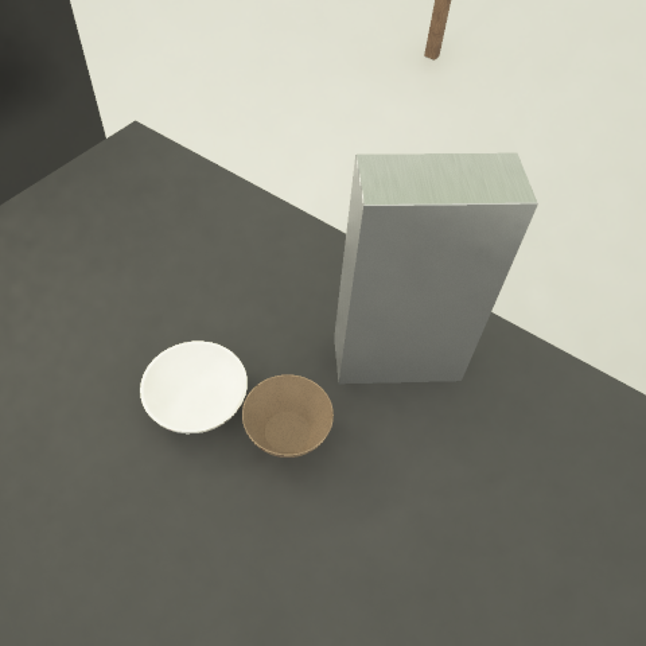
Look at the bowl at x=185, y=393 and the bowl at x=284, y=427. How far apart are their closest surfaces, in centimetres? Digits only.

0.9

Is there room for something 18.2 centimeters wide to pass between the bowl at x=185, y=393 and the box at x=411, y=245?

nope

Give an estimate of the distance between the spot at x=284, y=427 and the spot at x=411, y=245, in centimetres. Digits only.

23.2

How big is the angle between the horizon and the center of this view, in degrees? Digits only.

52

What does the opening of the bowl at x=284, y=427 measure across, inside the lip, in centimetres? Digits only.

8.4

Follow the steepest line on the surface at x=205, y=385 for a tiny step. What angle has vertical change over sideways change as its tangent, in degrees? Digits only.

0

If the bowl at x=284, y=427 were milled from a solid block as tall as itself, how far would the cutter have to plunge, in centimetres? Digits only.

3.7

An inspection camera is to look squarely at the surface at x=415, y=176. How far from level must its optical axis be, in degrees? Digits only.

90

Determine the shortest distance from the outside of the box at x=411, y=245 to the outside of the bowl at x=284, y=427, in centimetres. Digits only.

3.8

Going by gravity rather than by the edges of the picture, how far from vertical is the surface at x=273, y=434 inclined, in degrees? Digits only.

89

